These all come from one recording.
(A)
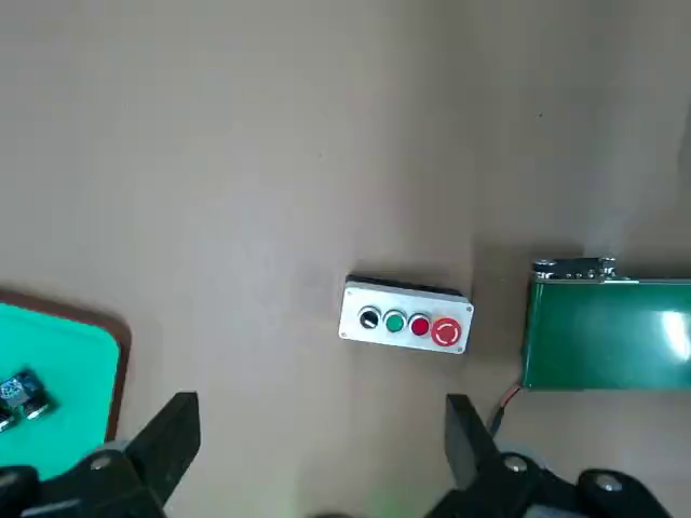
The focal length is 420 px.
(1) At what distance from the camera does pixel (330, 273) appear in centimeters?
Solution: 60.4 cm
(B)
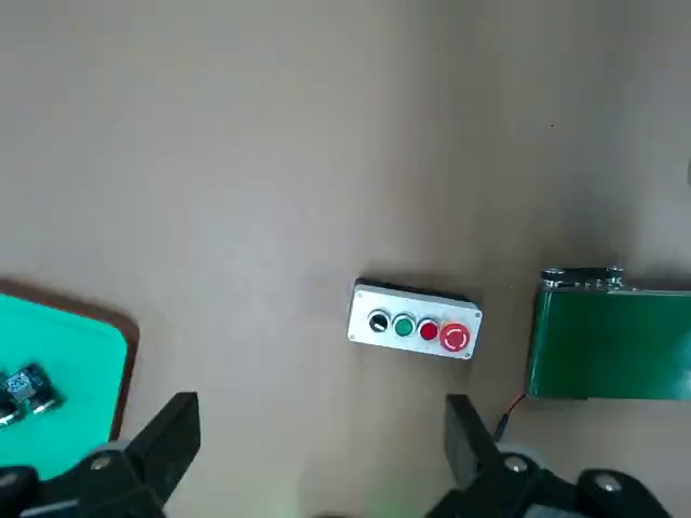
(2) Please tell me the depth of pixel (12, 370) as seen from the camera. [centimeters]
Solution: 62.8 cm
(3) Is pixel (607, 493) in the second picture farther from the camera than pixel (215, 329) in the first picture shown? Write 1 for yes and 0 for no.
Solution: 0
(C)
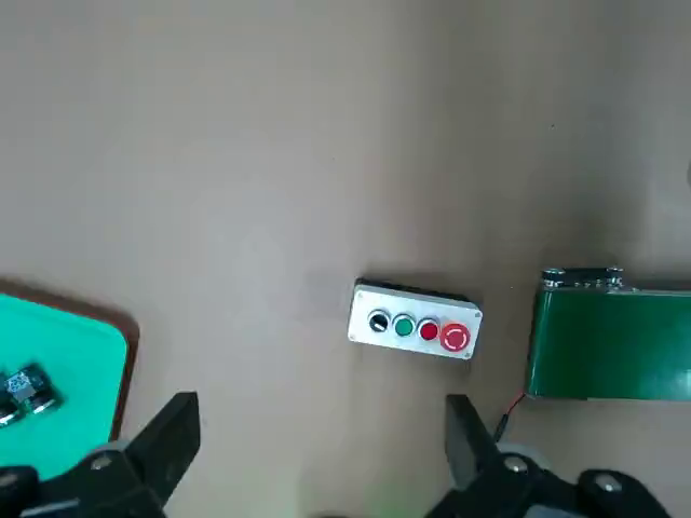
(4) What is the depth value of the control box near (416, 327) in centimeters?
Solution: 55.3 cm
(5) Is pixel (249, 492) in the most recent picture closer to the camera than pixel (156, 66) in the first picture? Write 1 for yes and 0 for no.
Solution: 0
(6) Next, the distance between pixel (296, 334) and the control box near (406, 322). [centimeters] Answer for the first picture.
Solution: 17.3 cm
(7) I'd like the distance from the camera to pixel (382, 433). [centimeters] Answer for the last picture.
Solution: 66.3 cm
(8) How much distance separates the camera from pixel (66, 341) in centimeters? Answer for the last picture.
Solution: 61.8 cm
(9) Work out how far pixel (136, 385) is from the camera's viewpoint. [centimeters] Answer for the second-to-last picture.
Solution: 64.5 cm
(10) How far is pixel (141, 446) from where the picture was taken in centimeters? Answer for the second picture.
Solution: 10.9 cm
